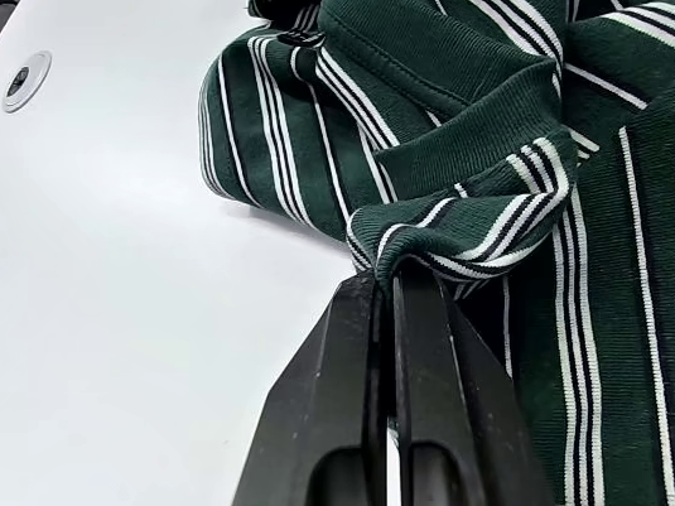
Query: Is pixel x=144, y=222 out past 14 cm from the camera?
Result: Yes
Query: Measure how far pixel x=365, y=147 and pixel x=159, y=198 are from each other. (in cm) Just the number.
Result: 14
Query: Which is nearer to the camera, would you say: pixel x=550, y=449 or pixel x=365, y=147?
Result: pixel x=550, y=449
